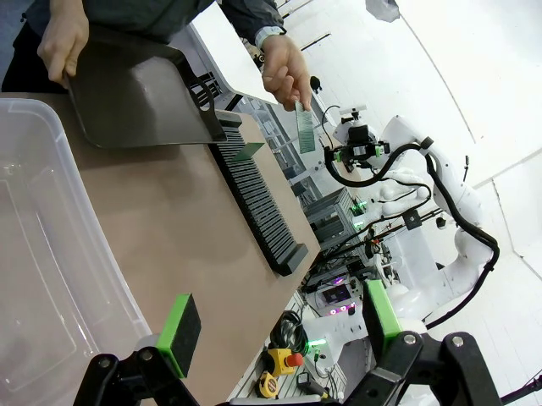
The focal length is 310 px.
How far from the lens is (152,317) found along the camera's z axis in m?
0.418

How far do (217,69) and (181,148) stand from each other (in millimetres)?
510

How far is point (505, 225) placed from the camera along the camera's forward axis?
2.717 meters

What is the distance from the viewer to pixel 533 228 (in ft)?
8.471

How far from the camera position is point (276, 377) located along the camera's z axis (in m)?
0.832

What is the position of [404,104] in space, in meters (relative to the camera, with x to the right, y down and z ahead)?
(1.372, -1.060, 2.832)

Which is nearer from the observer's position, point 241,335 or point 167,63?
point 241,335

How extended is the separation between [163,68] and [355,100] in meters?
2.678

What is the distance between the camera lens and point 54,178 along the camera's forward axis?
0.993 feet

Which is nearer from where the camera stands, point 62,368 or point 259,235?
point 62,368

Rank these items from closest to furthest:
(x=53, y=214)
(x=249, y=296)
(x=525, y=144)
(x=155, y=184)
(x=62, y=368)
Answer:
(x=62, y=368) < (x=53, y=214) < (x=155, y=184) < (x=249, y=296) < (x=525, y=144)

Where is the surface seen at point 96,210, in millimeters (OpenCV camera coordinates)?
(-260, 4, 407)

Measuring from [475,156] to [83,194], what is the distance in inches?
133.87

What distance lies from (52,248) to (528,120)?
3800 millimetres

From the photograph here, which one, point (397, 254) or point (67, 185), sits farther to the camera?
point (397, 254)

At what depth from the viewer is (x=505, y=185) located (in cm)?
263.2

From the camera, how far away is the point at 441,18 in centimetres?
245.3

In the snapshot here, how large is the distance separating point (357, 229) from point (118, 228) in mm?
2087

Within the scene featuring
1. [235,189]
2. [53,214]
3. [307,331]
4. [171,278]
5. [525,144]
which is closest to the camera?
[53,214]

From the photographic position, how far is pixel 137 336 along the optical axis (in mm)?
298

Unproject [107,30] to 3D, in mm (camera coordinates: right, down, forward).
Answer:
(-345, -375, 505)

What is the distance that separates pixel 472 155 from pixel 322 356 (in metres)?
2.747

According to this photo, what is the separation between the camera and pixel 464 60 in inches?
98.22
